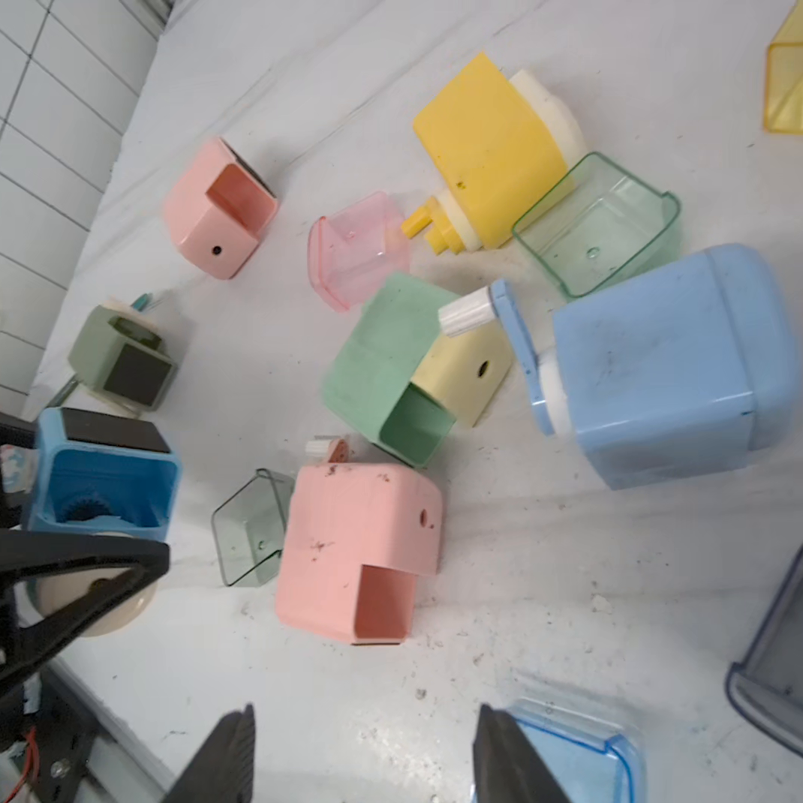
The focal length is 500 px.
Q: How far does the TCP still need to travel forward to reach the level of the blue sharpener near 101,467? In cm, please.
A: 13.9 cm
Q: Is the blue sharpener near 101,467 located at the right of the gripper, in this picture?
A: Nope
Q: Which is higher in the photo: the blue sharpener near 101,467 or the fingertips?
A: The blue sharpener near 101,467
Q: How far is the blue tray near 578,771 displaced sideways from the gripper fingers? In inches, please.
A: Right by 3.4 in
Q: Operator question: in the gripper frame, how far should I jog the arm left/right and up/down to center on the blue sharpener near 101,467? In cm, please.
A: Left by 12.2 cm / down by 2.2 cm
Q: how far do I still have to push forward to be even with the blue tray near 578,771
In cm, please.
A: 6.8 cm
